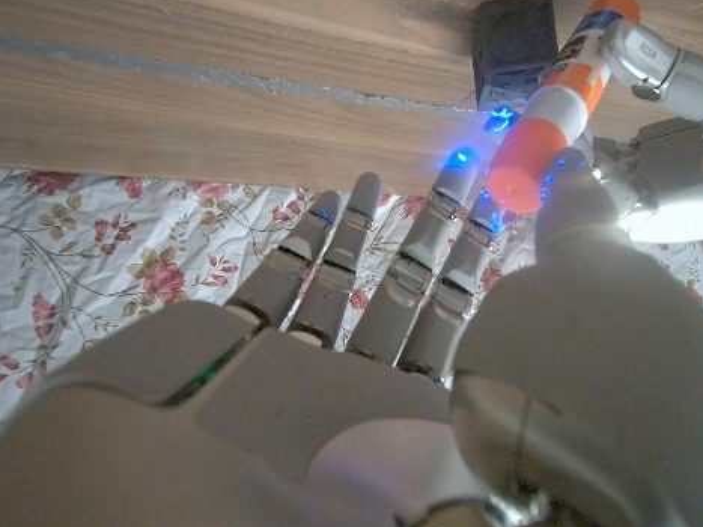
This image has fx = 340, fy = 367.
camera depth of pixel column 74, row 54 ... 12.6 inches
camera depth of pixel column 333, row 151 ... 19.3 inches
camera depth of pixel column 36, row 175 ... 21.3 inches
camera depth of pixel column 213, row 157 ... 19.4 inches
camera depth of pixel column 109, row 128 ... 16.7 inches
camera depth of pixel column 231, row 89 ... 14.2 inches
pixel column 36, row 157 depth (from camera) ... 19.1 inches
dist pixel column 109, row 128 to pixel column 36, row 157 ... 5.5 inches
